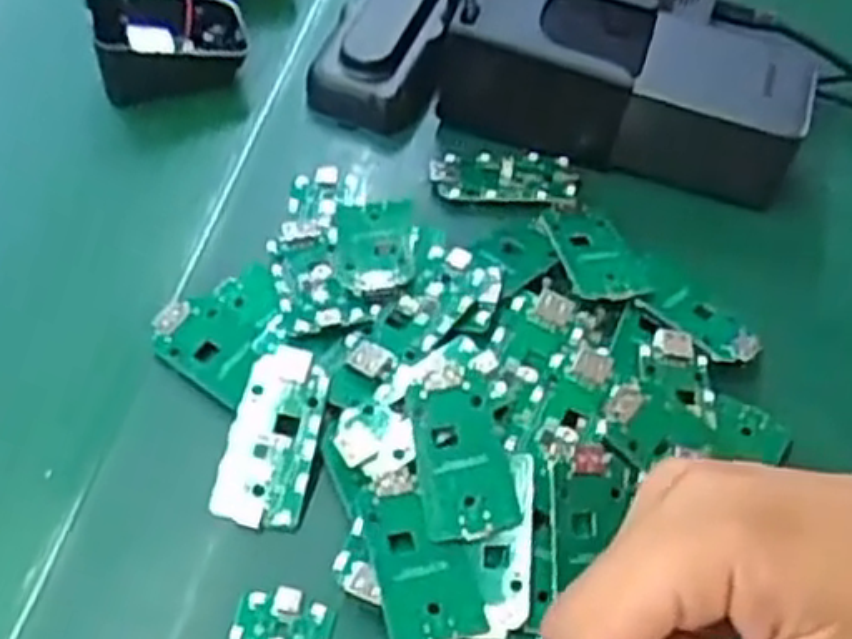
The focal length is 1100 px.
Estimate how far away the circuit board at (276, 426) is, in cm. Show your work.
Opposite edges: (297, 347), (249, 529)
Physical span ~ 6.8 cm
Span in the image = sqrt((297 - 249)**2 + (529 - 347)**2) = 188 px
Distance from the camera = focal length * physical span / span in the image = 1100 * 6.8 / 188 = 39.8 cm
